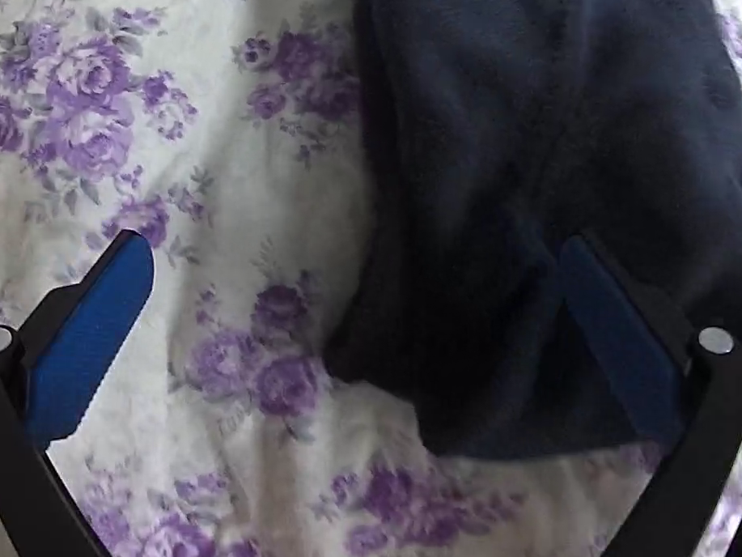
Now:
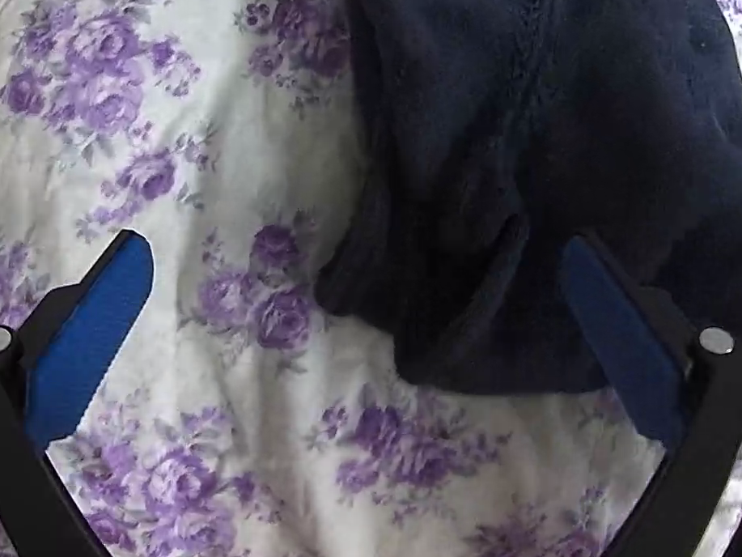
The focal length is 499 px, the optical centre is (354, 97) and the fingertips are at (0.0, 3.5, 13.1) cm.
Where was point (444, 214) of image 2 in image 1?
[463, 266]
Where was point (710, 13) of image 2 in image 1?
[723, 63]
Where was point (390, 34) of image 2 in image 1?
[407, 77]
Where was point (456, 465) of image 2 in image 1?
[468, 524]
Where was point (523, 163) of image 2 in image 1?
[543, 212]
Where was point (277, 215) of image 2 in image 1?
[281, 274]
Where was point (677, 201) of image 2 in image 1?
[698, 259]
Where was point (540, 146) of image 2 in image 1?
[560, 195]
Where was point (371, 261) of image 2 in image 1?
[385, 319]
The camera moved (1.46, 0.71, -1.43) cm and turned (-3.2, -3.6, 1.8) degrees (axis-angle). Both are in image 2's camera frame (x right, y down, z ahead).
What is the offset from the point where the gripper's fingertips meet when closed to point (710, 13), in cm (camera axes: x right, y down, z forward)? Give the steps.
Match in image 1: (723, 63)
Lens distortion: too large to triangulate
Depth: about 18.2 cm
Right of the camera: about 16.2 cm
Down from the camera: about -3.8 cm
From the fingertips = (right, down, depth) - fingertips = (16.2, -3.8, 18.2) - (0.0, 3.5, 13.1) = (16.2, -7.3, 5.1) cm
Between the fingers? no
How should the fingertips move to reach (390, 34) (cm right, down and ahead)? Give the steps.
Match in image 1: (407, 77)
Lens distortion: small
Corrected for the turn = (407, 77) rotated by (3.2, 3.6, -1.8) degrees = (438, 47)
Shift in x = 438 - 390 = 48 px
Pixels from centre = 438 - 354 = 84 px
Depth = (focal length * move right - pixels from centre * move ahead) / shift = (499 * 1.46 - 84 * (-1.43)) / 48 = (728.54 - (-120.12)) / 48 = 848.66 / 48 = 17.7 cm
Right of the camera = (x - centre x) * depth / focal length = (390 - 354) * 17.7 / 499 = 1.3 cm
Down from the camera = (y - centre y) * depth / focal length = (34 - 97) * 17.7 / 499 = -2.2 cm
From the fingertips = (right, down, depth) - fingertips = (1.3, -2.2, 17.7) - (0.0, 3.5, 13.1) = (1.3, -5.7, 4.6) cm
Between the fingers? no
